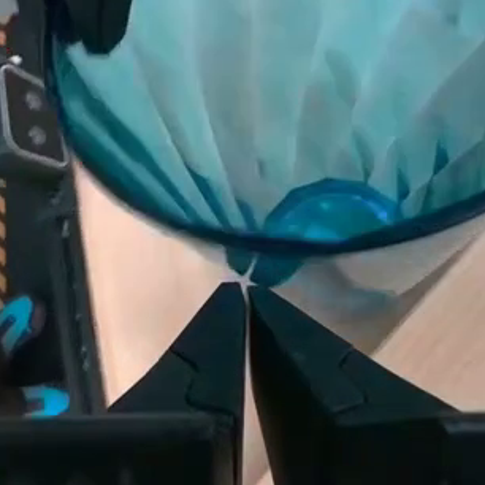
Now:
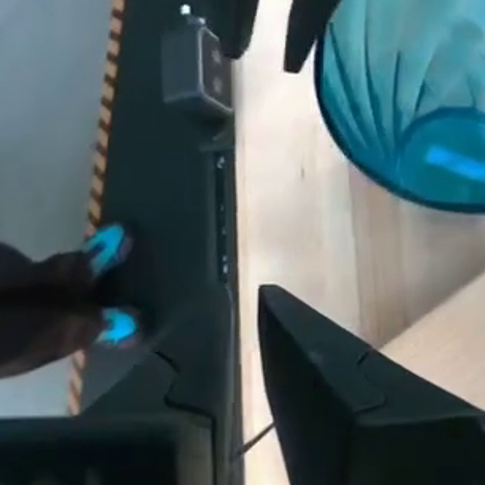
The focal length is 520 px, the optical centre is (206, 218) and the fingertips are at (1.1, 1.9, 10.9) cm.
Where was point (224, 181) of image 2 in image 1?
[72, 254]
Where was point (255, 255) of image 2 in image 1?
[119, 342]
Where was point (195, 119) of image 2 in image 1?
[21, 178]
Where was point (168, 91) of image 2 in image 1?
out of view
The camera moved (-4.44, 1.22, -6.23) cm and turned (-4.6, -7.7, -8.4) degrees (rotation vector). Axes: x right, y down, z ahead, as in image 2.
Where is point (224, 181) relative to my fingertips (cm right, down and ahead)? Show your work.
Same point in image 1: (72, 254)
Lens distortion: small
Corrected for the turn = (72, 254) rotated by (4.6, 7.7, 8.4) degrees = (144, 198)
Disparity in x = 144 - 224 = -80 px
Pixels from centre = 144 - 206 = -62 px
Depth = (focal length · move right - pixels from centre · move ahead) / disparity = (520 · (-4.44) - (-62) · (-6.23)) / (-80) = (-2308.8 - 386.26) / (-80) = -2695.06 / (-80) = 33.7 cm
Right of the camera = (x - centre x) · depth / focal length = (224 - 206) · 33.7 / 520 = 1.2 cm
Down from the camera = (y - centre y) · depth / focal length = (181 - 218) · 33.7 / 520 = -2.4 cm
Offset = (right, down, depth) - fingertips = (1.2, -2.4, 33.7) - (1.1, 1.9, 10.9) = (0.1, -4.3, 22.8) cm
Would closing now pinch that exact spot? no
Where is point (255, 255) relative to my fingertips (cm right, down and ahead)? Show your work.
Same point in image 1: (119, 342)
Lens distortion: small
Corrected for the turn = (119, 342) rotated by (4.6, 7.7, 8.4) degrees = (177, 289)
Disparity in x = 177 - 255 = -78 px
Pixels from centre = 177 - 206 = -29 px
Depth = (focal length · move right - pixels from centre · move ahead) / disparity = (520 · (-4.44) - (-29) · (-6.23)) / (-78) = (-2308.8 - 180.67) / (-78) = -2489.47 / (-78) = 31.9 cm
Right of the camera = (x - centre x) · depth / focal length = (255 - 206) · 31.9 / 520 = 3.0 cm
Down from the camera = (y - centre y) · depth / focal length = (255 - 218) · 31.9 / 520 = 2.3 cm
Offset = (right, down, depth) - fingertips = (3.0, 2.3, 31.9) - (1.1, 1.9, 10.9) = (1.9, 0.4, 21.0) cm
Would closing now pinch that exact spot? no
